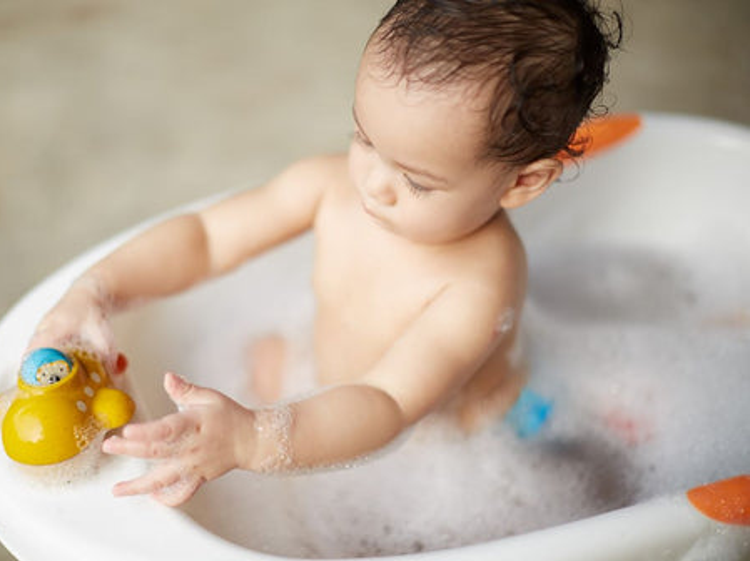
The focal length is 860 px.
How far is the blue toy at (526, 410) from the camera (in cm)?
110.4
